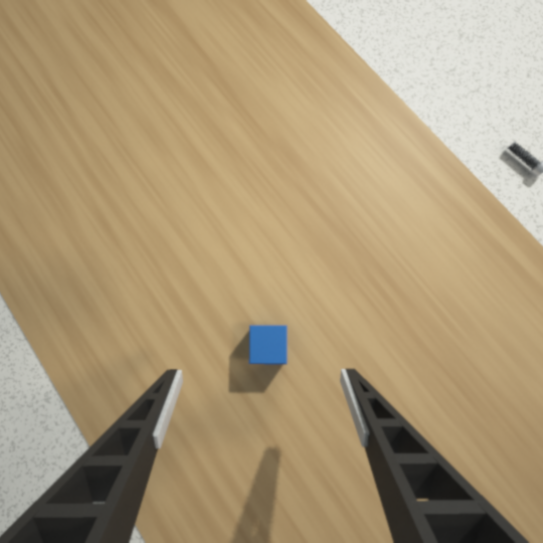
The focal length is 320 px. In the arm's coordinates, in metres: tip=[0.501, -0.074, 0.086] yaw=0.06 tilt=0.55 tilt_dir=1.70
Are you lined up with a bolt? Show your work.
Bolt: pixel (529, 159)
Going straight down, the gripper lands at: (265, 362)
Error right in the picture: about 0.157 m
Error up in the picture: about 0.118 m
Picture right, in the arm's axes = (cos(yaw), sin(yaw)) = (cos(0.06), sin(0.06)) = (0.998, 0.060)
Picture up, in the arm's axes = (-sin(yaw), cos(yaw)) = (-0.060, 0.998)
Move = error right * picture right + error up * picture up = 0.157 * (0.998, 0.060) + 0.118 * (-0.060, 0.998) = (0.150, 0.127) m
Target = tip + move = (0.501, -0.074) + (0.150, 0.127) = (0.651, 0.053) m
Distance to move = sqrt(0.150^2 + 0.127^2) = 0.197 m
Lined up (within 0.02 m)? 0.197 >= 0.02, so no
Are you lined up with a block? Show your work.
Block: pixel (267, 345)
Going straight down, the gripper lands at: (265, 362)
Error right in the picture: about 0.002 m
Error up in the picture: about 0.010 m
Picture right, in the arm's axes = (cos(yaw), sin(yaw)) = (cos(0.06), sin(0.06)) = (0.998, 0.060)
Picture up, in the arm's axes = (-sin(yaw), cos(yaw)) = (-0.060, 0.998)
Move = error right * picture right + error up * picture up = 0.002 * (0.998, 0.060) + 0.010 * (-0.060, 0.998) = (0.001, 0.010) m
Target = tip + move = (0.501, -0.074) + (0.001, 0.010) = (0.502, -0.064) m
Distance to move = sqrt(0.001^2 + 0.010^2) = 0.010 m
Lined up (within 0.02 m)? 0.010 < 0.02, so yes
